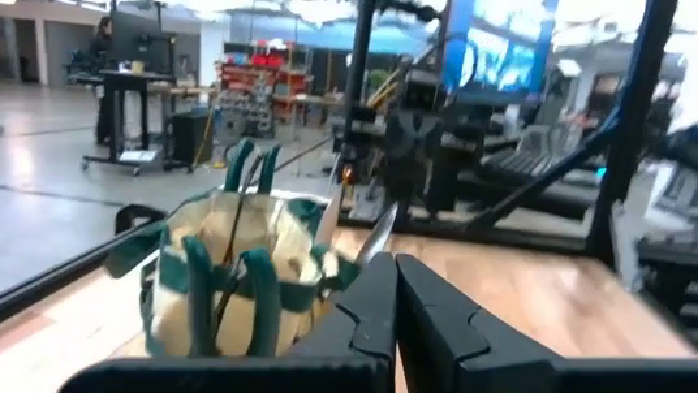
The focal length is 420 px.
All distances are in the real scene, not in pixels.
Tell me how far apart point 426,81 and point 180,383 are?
22.47 inches

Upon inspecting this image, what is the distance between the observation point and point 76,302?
43.5cm

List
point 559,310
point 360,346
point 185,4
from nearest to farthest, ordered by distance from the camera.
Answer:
point 360,346
point 559,310
point 185,4

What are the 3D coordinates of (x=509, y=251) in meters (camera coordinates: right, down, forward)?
(0.254, 0.087, 0.659)

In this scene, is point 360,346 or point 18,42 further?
point 18,42

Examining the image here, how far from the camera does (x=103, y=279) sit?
481 mm

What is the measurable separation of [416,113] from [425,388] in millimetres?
505

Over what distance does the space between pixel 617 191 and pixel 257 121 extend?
3853 millimetres

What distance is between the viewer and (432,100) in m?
0.558

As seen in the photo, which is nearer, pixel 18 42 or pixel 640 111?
pixel 640 111

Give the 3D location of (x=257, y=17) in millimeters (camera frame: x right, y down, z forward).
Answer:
(-920, -1799, 4249)

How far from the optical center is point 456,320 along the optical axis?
6.9 centimetres

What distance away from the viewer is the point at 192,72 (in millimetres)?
4257

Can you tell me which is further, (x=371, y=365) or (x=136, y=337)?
(x=136, y=337)

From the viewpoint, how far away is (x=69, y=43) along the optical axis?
457.3 cm

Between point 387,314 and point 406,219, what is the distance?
1.968ft

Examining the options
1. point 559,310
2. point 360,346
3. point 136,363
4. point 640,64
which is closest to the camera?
point 136,363

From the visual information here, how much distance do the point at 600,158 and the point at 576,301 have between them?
0.310 meters

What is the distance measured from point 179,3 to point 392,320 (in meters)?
4.943

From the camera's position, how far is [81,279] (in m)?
0.479

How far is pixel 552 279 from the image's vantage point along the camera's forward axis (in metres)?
0.579

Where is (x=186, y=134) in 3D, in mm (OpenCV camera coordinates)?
(-1388, -530, 3637)

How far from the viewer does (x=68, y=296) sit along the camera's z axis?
44.4cm
